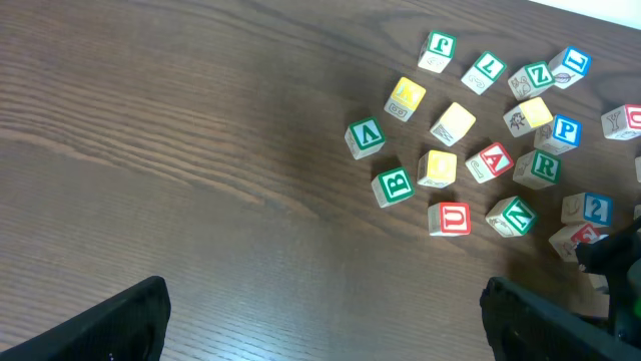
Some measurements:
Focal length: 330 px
**Question:** Cutting the print down the middle and keeping only the right piece, would you still have most of the pale block at (x=451, y=128)?
**Answer:** yes

**Question:** When listing objects in order starting from the image's right edge, does the pale block at (x=451, y=128) come after or before the gripper?
**Answer:** before

